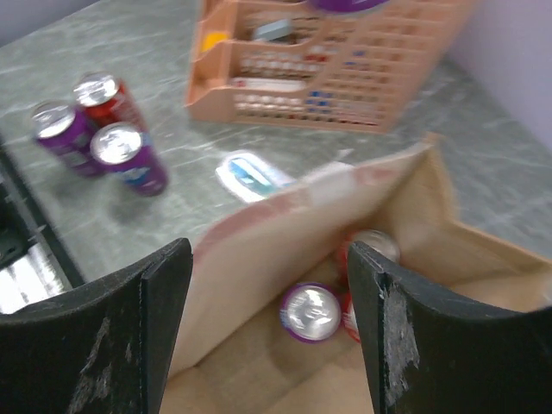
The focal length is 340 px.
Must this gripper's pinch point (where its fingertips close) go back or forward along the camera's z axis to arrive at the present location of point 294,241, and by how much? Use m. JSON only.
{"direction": "forward", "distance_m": 0.189}

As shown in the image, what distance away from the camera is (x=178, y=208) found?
502 mm

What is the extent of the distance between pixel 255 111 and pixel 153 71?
20.5cm

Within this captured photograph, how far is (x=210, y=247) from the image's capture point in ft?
0.847

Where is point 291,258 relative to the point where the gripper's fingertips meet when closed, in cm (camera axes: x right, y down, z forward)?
(1.4, 4.4, 23.6)

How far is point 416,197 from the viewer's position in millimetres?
288

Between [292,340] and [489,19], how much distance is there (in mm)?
573

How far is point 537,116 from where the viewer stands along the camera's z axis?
556 millimetres

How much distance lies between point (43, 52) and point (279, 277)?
1.840ft

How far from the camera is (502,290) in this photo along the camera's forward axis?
0.855ft

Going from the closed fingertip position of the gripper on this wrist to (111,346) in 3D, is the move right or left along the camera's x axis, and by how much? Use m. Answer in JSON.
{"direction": "left", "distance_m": 0.037}

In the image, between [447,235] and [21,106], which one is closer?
[447,235]

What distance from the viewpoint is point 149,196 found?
0.500 m

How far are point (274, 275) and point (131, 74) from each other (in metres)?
0.427

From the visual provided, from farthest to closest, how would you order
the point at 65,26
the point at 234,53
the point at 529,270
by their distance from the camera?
the point at 65,26, the point at 234,53, the point at 529,270

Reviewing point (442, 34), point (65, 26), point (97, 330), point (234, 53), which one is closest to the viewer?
point (97, 330)

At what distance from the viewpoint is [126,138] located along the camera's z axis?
40.8cm

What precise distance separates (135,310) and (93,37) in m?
0.660

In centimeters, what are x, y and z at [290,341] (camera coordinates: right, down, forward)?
(1.0, 18.3, 45.0)

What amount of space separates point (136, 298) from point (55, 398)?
0.031 m

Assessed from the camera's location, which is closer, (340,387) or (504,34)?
(340,387)

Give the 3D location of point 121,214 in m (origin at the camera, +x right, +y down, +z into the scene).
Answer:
(-0.236, 0.014, 0.495)

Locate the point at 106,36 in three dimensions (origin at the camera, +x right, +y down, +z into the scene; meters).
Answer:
(-0.310, -0.296, 0.591)

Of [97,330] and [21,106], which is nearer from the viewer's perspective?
[97,330]

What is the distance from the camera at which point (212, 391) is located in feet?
1.402

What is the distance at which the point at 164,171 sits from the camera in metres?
0.485

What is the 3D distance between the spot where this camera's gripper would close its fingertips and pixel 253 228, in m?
0.125
